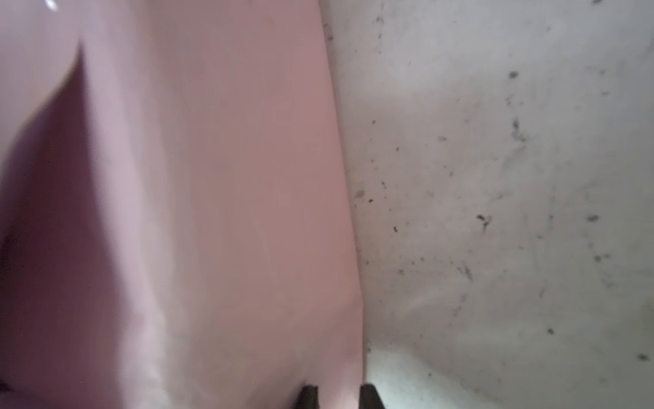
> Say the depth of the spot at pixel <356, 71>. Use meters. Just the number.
0.113
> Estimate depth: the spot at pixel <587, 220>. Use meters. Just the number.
0.079
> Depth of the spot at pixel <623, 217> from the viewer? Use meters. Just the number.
0.075
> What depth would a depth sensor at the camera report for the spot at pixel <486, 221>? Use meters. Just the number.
0.091
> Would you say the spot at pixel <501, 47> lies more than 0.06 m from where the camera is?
yes
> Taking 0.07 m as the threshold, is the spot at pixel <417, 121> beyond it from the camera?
yes
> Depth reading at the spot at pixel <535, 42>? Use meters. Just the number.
0.086
